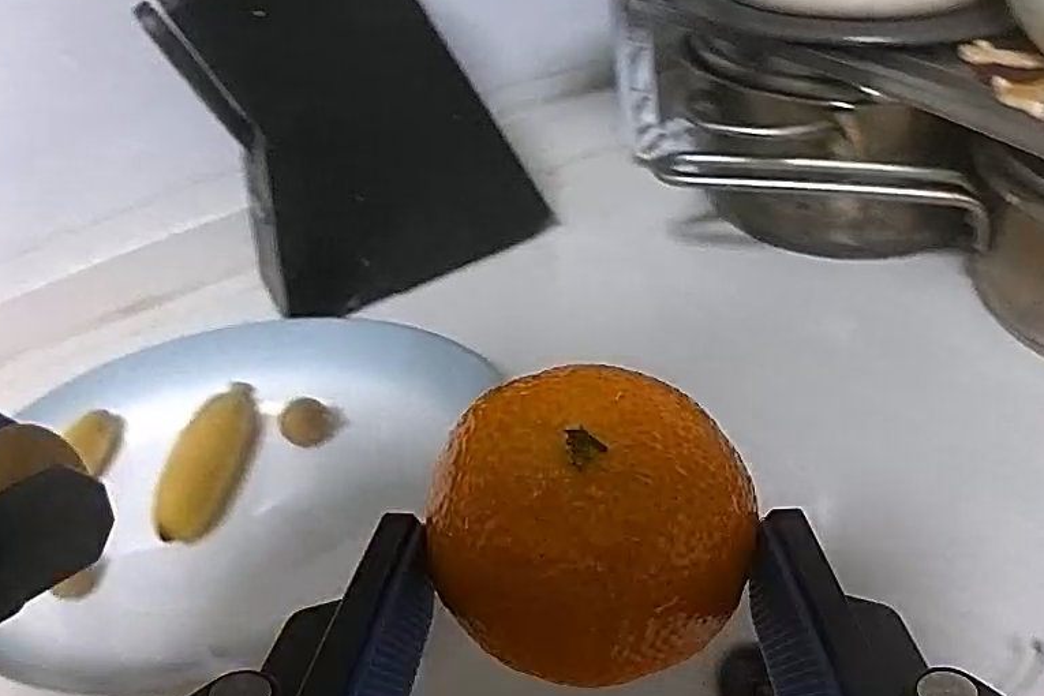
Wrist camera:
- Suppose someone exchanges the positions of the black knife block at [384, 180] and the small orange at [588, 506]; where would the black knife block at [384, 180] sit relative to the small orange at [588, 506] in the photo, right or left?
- right
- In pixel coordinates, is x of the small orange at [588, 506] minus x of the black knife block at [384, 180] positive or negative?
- positive
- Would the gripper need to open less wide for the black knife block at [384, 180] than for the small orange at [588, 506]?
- no
